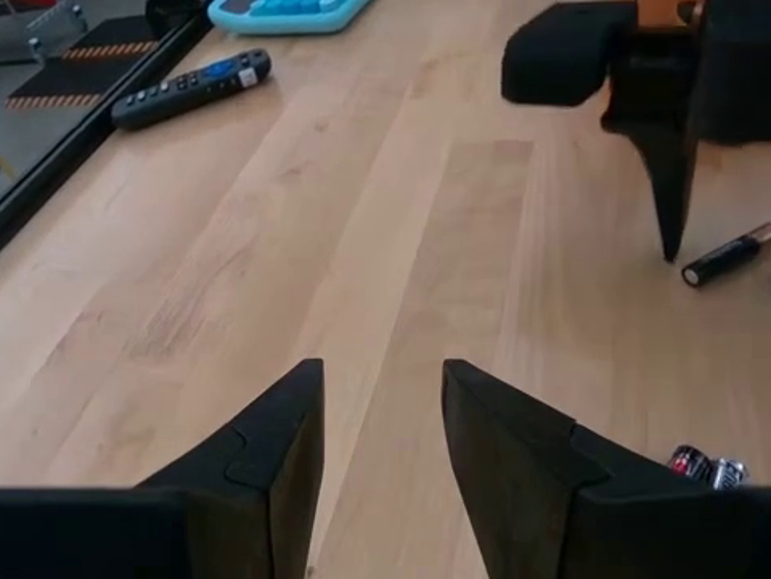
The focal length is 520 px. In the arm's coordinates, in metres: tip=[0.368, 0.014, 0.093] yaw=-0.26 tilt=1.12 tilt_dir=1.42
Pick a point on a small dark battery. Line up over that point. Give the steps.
Small dark battery: pixel (741, 250)
Where the gripper would land: (436, 543)
Offset right in the picture ~ 0.145 m
Offset up in the picture ~ 0.105 m
Picture right, in the arm's axes = (cos(yaw), sin(yaw)) = (cos(-0.26), sin(-0.26)) = (0.966, -0.257)
Picture up, in the arm's axes = (-sin(yaw), cos(yaw)) = (0.257, 0.966)
Move = offset right * picture right + offset up * picture up = 0.145 * (0.966, -0.257) + 0.105 * (0.257, 0.966) = (0.167, 0.064) m
Goal = tip + move = (0.368, 0.014) + (0.167, 0.064) = (0.535, 0.078) m
Distance to move = sqrt(0.167**2 + 0.064**2) = 0.179 m
Lined up before moving (within 0.02 m)? 0.179 >= 0.02, so no
